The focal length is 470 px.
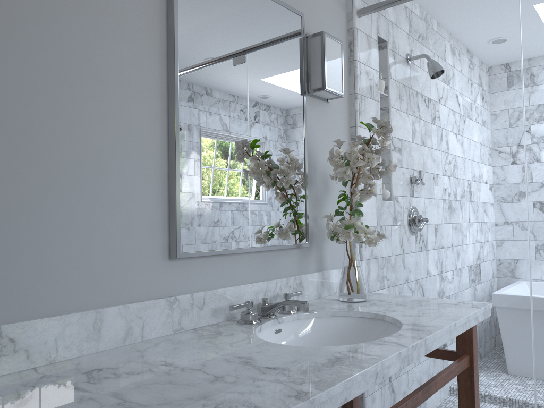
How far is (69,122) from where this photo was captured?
119 centimetres

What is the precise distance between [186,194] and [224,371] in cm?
60

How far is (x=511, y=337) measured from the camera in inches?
185

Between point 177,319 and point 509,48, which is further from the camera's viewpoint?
point 509,48

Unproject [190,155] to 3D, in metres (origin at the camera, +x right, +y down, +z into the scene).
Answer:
(-0.25, -0.15, 1.47)

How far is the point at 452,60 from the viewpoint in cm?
629

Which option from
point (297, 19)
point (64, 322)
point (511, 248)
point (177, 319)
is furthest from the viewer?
point (511, 248)

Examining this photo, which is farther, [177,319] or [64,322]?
[177,319]

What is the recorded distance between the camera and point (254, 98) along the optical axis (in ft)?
5.62

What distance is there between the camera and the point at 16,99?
1.10m

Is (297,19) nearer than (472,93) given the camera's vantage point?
Yes

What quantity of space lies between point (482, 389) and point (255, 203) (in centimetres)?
387

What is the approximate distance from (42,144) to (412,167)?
15.9 feet

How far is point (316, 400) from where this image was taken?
88 cm

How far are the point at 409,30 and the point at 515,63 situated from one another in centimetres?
159

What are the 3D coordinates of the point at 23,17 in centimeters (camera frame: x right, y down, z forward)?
(-59, -44, 112)

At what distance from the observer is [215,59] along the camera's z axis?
157cm

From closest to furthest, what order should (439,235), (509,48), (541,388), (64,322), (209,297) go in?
(64,322) → (209,297) → (541,388) → (439,235) → (509,48)

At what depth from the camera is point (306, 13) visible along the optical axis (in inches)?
80.6

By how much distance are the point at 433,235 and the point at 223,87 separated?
412 cm

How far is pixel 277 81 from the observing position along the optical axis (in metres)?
1.82

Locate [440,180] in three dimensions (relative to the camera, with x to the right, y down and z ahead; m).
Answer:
(1.96, -0.27, 5.50)

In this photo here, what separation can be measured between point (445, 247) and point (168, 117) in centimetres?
442
